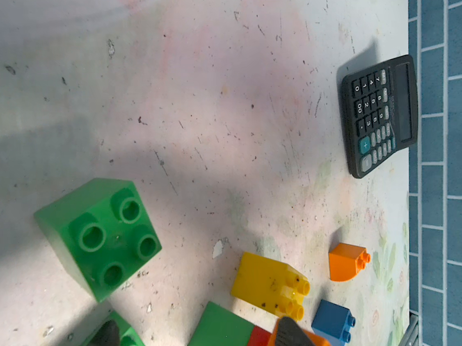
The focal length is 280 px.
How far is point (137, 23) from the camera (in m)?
0.151
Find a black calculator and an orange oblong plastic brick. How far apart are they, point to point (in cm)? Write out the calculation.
Black calculator: at (378, 92), depth ~ 34.4 cm
Orange oblong plastic brick: at (348, 258), depth ~ 29.6 cm
Offset in the image plane ~ 19.0 cm
Depth offset = 34.4 - 29.6 = 4.8 cm
Straight-line distance = sqrt(offset in the image plane**2 + depth offset**2) = sqrt(19.0**2 + 4.8**2) = 19.6 cm
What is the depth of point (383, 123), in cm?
36.1
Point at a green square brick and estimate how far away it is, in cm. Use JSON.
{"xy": [96, 226], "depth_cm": 9.6}
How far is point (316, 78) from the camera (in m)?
0.288
